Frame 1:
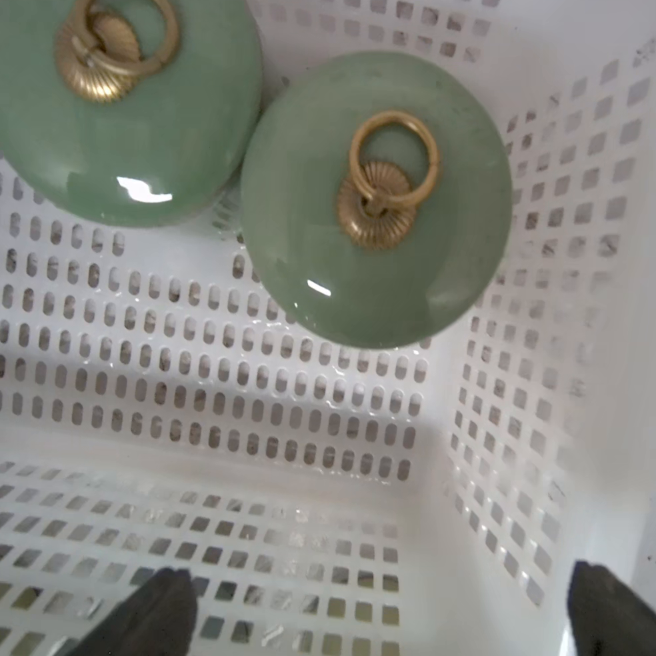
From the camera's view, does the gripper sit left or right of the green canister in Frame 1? right
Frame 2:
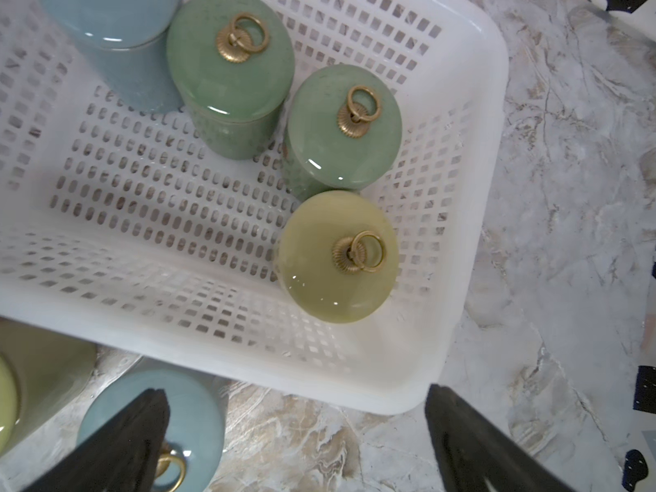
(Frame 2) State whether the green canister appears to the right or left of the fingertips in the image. left
